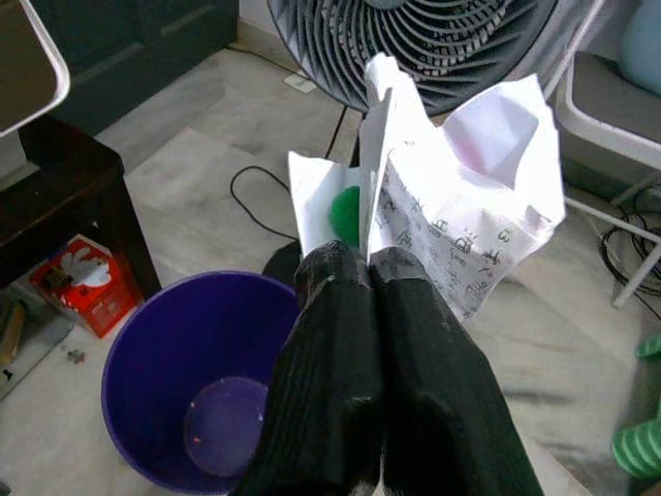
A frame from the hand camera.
How far away from the viewer does the spot at pixel (460, 167) sit? (in mm) -> 121
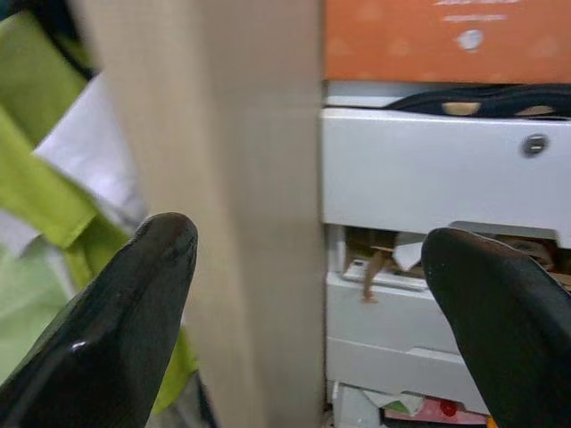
How far away from the viewer does the spot at pixel (483, 393) sit? (in mm) -> 76
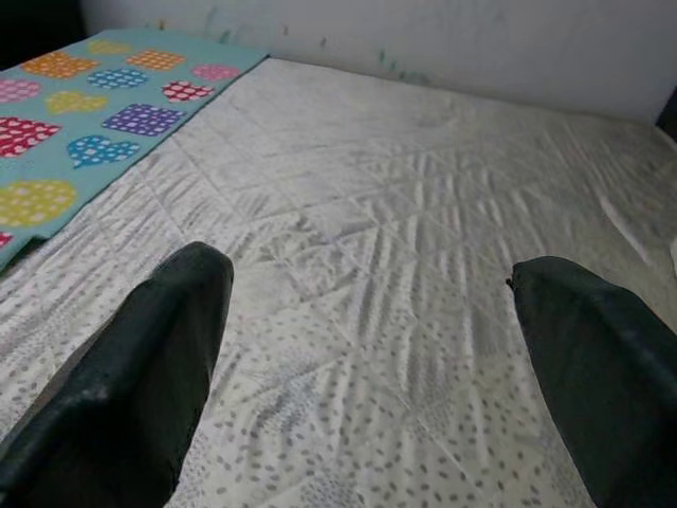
How far away from the viewer does the spot at pixel (135, 112) sit? (in mm) -> 937
